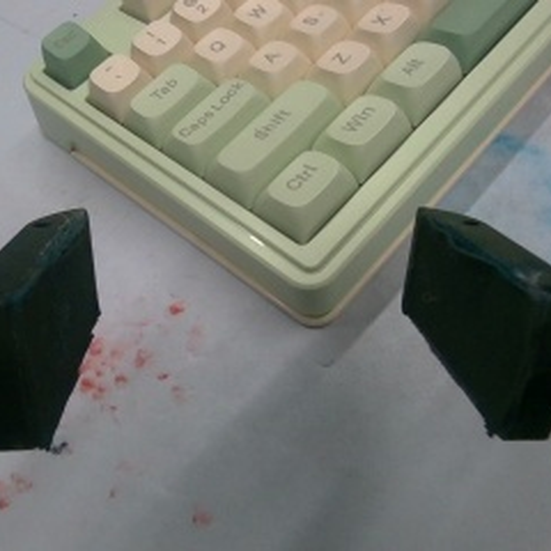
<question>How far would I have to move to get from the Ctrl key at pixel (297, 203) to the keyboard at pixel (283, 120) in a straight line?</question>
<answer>Estimated: 29 millimeters.</answer>
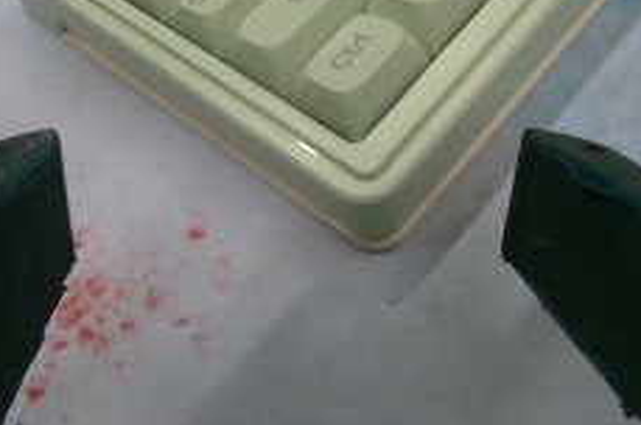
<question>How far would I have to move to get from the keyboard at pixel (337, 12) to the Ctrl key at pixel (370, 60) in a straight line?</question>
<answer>Estimated: 16 millimeters.</answer>
